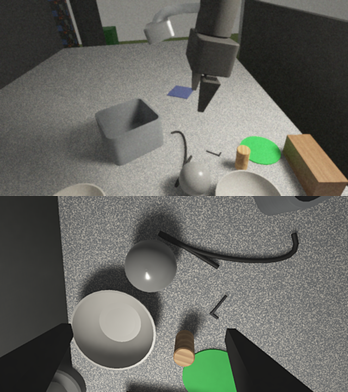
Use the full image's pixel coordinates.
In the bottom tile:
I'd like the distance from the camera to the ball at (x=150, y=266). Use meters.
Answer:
About 0.248 m from the camera.
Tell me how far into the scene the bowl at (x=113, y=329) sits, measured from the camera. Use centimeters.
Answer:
Estimated at 34.1 cm.
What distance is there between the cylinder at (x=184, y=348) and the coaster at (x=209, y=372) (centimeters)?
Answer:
Just about 9.6 cm.
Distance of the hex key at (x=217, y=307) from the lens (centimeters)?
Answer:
Around 32.0 cm.
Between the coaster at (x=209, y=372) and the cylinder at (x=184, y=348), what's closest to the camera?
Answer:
The cylinder, by the look of it.
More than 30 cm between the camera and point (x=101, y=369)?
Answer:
Yes.
